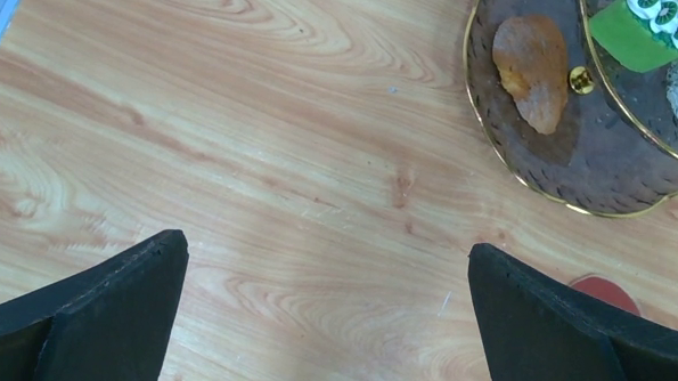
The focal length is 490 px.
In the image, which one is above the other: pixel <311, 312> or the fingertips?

The fingertips

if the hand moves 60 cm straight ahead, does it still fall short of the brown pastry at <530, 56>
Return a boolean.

False

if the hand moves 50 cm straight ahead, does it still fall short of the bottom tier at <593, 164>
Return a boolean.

False

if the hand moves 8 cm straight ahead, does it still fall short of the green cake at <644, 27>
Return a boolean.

True

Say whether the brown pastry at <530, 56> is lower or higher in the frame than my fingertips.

Higher

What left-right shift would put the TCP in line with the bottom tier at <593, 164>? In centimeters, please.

right 22.2

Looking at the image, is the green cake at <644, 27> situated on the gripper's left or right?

right

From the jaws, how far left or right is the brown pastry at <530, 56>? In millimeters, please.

right 158

